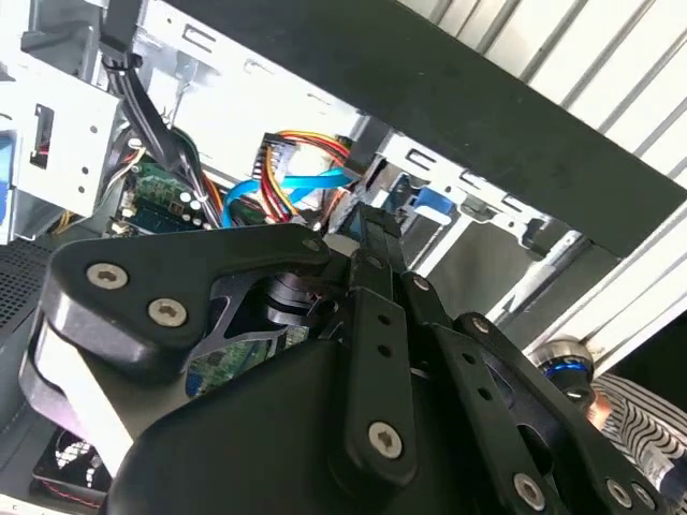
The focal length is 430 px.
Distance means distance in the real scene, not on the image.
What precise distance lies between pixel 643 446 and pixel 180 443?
796 millimetres

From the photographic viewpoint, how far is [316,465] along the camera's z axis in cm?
6.3

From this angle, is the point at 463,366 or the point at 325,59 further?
the point at 325,59

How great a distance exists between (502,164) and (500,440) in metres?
0.117

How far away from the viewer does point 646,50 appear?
30.3 centimetres

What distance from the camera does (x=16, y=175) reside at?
182mm

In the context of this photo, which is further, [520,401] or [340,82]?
[340,82]

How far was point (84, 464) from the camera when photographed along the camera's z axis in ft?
1.168

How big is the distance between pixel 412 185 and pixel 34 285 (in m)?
0.292

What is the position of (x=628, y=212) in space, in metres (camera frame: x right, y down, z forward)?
(0.119, -0.018, 0.174)

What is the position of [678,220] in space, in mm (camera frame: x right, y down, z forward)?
(300, -31, 374)

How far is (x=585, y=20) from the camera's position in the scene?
0.293 meters

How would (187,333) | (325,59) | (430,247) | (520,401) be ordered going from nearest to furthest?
(187,333), (520,401), (325,59), (430,247)

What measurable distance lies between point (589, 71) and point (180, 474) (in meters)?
0.366

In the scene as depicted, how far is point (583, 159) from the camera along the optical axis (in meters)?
0.162

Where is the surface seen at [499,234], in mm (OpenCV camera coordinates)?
(101, -13, 270)

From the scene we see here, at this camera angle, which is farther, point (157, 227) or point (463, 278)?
point (157, 227)

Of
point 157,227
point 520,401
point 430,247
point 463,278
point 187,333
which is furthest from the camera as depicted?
point 157,227

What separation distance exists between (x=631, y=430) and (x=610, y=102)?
1.907 feet

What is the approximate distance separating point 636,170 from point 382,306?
13.3cm

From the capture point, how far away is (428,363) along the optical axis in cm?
9.9

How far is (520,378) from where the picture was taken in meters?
0.104

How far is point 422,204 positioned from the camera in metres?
0.186
